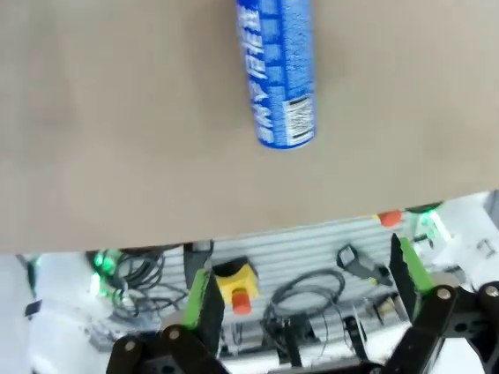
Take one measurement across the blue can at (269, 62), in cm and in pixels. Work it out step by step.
True size ≈ 5.0 cm
Opposite edges: (244, 64), (313, 60)
Size in the image = √((313 - 244)² + (64 - 60)²) = 69 px
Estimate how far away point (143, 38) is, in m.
0.22
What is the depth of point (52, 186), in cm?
28.1
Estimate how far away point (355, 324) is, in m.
0.87
